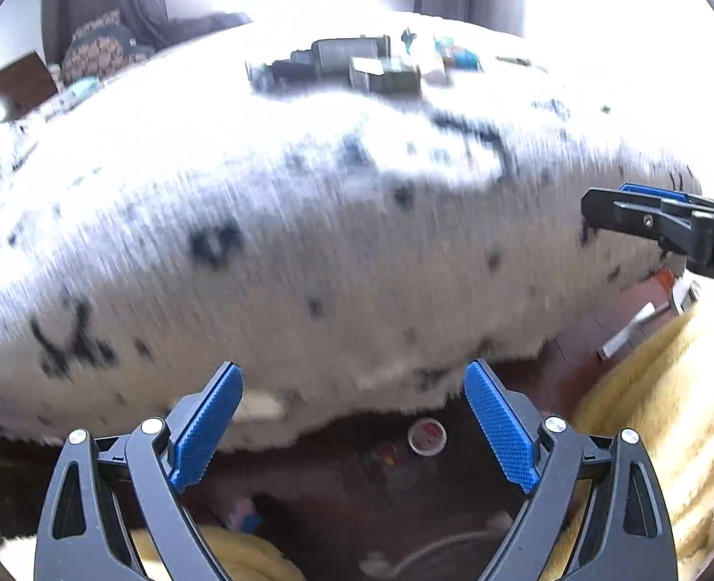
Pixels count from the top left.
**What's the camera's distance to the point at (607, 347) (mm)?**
583 millimetres

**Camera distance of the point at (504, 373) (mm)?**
592 millimetres

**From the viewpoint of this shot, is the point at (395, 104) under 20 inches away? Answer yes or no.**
yes

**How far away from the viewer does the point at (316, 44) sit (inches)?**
8.9 inches

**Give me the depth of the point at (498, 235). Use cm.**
15.4 centimetres

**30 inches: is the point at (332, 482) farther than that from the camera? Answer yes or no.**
no

